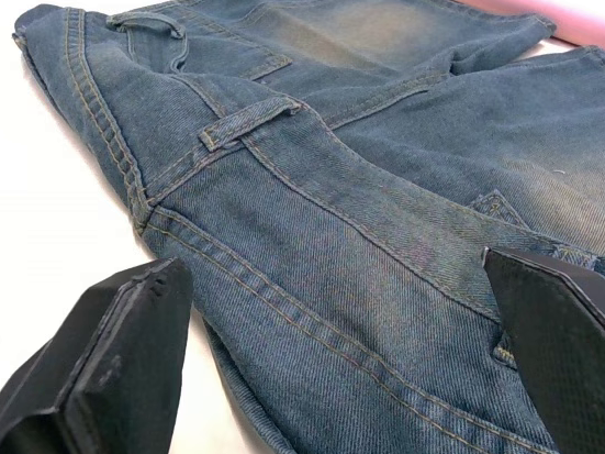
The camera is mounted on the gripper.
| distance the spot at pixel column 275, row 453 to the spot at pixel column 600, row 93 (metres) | 0.30 |
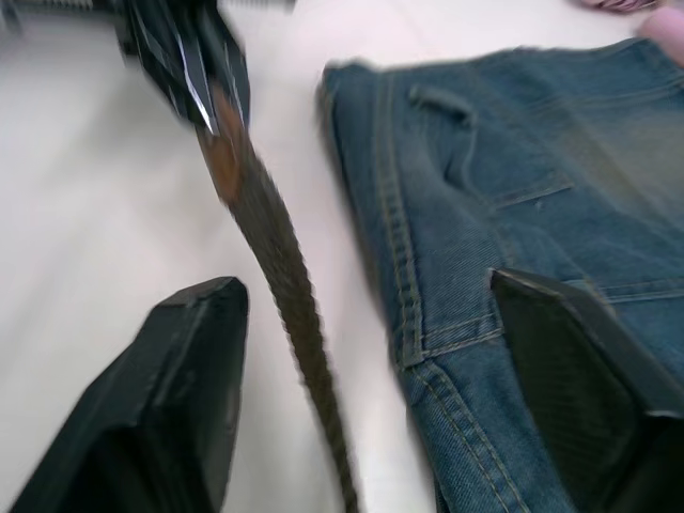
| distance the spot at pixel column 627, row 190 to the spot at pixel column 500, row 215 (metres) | 0.10 |
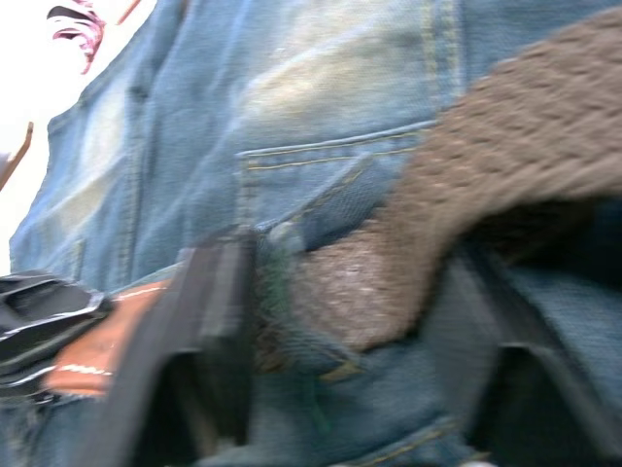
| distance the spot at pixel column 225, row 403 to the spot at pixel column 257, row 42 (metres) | 0.18 |
